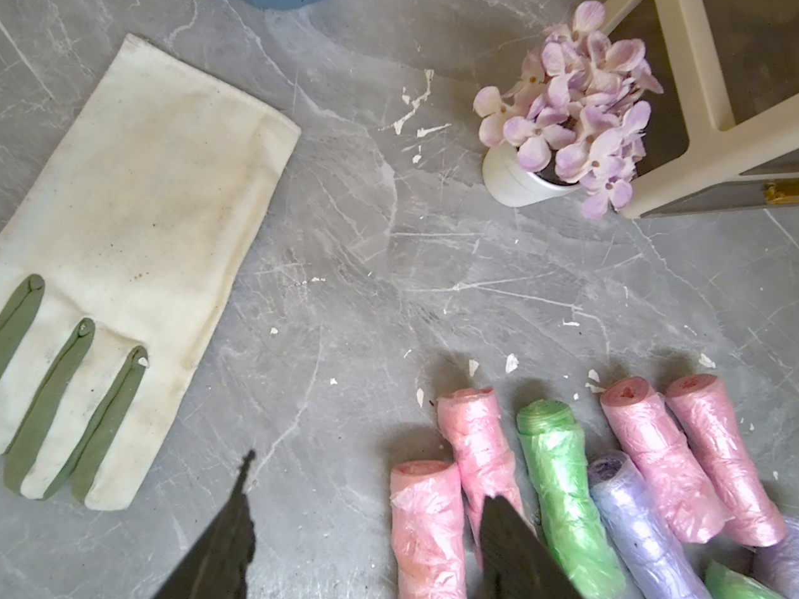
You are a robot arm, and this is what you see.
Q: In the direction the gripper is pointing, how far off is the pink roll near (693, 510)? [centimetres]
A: 12
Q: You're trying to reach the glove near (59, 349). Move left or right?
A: left
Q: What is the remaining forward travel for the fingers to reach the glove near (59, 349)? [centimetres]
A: 14
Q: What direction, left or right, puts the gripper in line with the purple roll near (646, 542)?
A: right
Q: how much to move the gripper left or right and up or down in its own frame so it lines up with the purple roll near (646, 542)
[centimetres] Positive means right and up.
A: [18, -17]
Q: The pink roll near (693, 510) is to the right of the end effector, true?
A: yep
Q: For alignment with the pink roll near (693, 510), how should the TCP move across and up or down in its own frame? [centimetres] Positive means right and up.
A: [22, -16]
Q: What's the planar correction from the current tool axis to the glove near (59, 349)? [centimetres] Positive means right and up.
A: [-17, -6]
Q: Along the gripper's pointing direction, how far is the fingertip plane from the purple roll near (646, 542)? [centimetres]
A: 11
